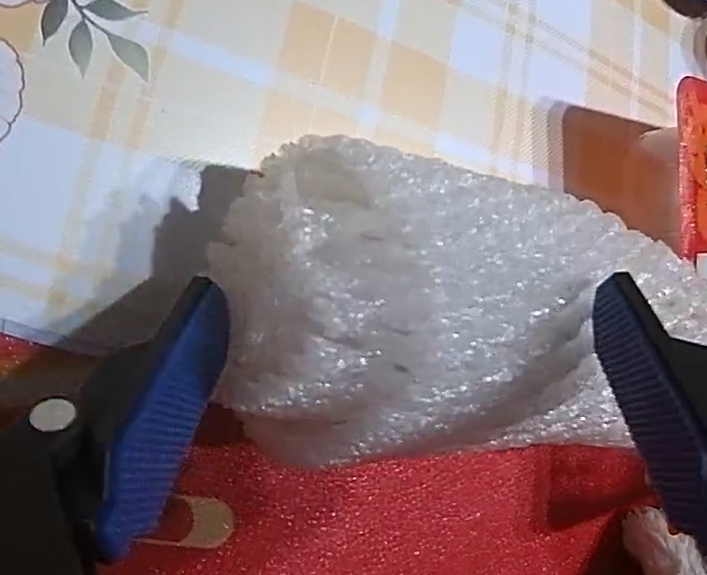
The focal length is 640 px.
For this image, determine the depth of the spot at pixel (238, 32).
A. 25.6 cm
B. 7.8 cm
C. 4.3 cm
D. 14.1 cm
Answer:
D. 14.1 cm
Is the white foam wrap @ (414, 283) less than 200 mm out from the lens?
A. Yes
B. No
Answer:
A. Yes
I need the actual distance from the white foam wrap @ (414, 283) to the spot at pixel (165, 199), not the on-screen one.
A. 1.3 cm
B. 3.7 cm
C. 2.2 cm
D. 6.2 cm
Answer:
D. 6.2 cm
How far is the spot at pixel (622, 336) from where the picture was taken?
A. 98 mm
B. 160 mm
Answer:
A. 98 mm
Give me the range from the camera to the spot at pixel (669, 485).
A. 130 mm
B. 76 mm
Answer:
B. 76 mm
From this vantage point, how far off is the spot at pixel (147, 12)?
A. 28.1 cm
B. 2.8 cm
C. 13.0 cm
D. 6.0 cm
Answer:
C. 13.0 cm
